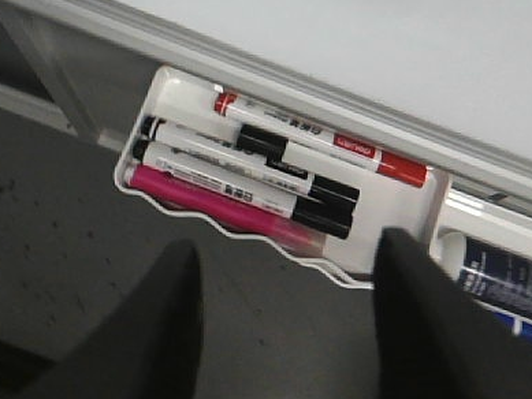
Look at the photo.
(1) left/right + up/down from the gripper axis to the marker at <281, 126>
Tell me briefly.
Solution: You'd move 0.3 centimetres to the left and 9.6 centimetres down.
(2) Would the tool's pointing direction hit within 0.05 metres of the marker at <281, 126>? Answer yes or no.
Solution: no
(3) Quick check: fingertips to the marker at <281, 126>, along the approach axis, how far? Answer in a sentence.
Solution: In the gripper's forward direction, the gap from the tips to the marker at <281, 126> measures 30.1 centimetres.
